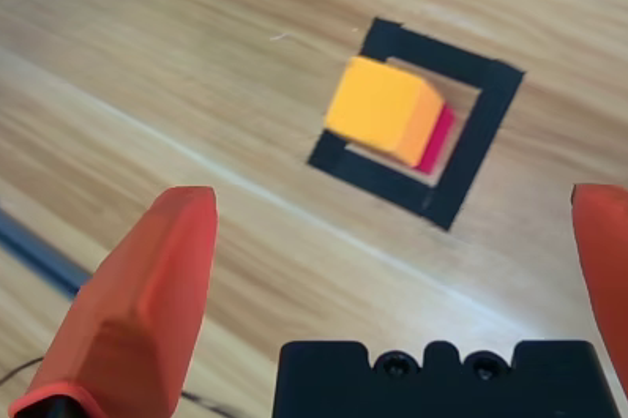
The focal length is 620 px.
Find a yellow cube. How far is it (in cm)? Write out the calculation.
Position in the image: (387, 111)
Edge pixels: (338, 88), (433, 129)
Size in the image = √((433 - 338)² + (129 - 88)²) = 103 px
True size ≈ 5.3 cm
Distance from the camera = focal length × true size / size in the image = 620 × 5.3 / 103 = 31.9 cm
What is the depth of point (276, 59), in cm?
41.3
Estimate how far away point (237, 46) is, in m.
0.43
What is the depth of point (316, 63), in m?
0.40
